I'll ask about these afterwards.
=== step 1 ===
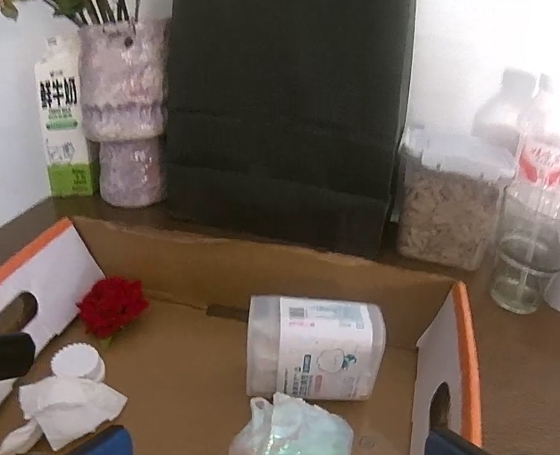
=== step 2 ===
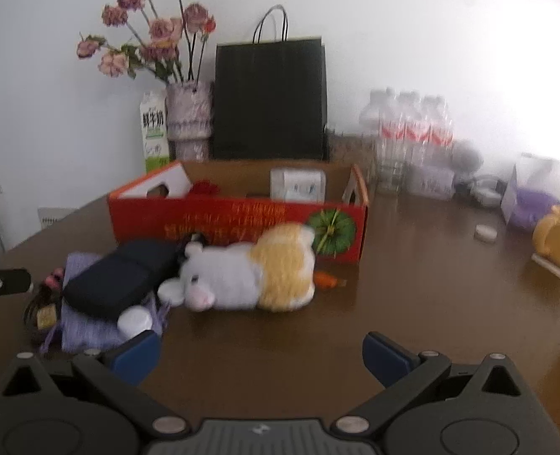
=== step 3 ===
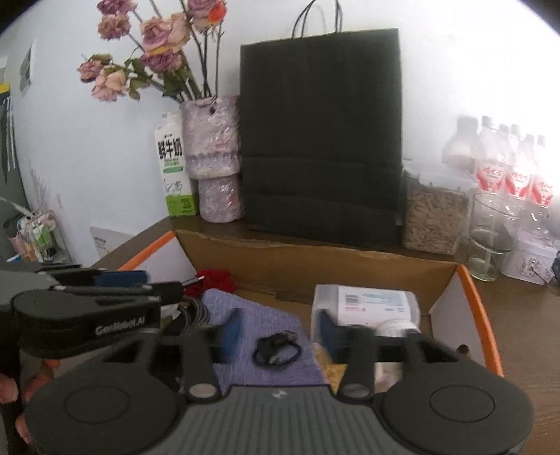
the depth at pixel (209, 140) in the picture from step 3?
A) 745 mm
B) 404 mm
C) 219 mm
B
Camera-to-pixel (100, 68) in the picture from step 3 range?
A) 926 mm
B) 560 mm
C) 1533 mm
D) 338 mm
D
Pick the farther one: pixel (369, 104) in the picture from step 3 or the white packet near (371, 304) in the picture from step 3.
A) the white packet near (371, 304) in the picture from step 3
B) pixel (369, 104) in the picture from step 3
B
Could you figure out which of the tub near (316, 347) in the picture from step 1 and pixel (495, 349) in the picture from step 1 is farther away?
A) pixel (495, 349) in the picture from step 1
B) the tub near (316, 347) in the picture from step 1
A
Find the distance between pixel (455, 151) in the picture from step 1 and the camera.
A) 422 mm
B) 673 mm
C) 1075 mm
A
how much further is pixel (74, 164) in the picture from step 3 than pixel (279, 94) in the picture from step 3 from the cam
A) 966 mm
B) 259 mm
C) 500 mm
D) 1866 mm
C
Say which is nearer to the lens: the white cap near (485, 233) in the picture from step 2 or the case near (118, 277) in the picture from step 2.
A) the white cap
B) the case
B
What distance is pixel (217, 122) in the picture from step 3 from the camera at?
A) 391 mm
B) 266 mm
A
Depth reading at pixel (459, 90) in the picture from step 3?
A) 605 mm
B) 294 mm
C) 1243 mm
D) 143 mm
B
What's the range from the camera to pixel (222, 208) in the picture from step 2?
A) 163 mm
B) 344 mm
B
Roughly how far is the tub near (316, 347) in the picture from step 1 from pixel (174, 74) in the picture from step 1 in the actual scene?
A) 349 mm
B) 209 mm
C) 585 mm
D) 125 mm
A
